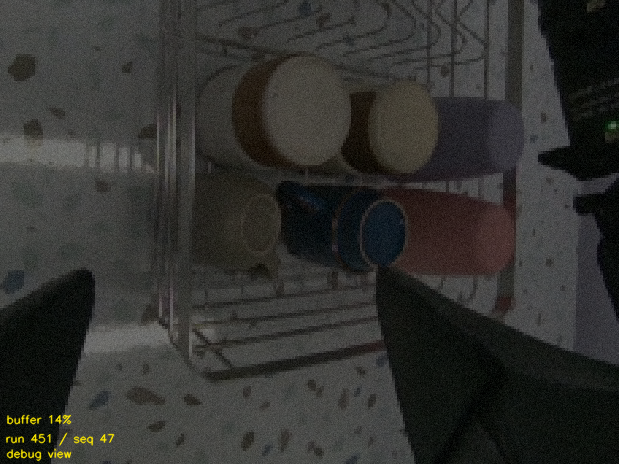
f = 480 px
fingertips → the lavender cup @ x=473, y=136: 270 millimeters.
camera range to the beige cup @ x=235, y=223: 288 millimeters.
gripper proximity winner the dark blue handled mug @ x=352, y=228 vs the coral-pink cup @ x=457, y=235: The dark blue handled mug.
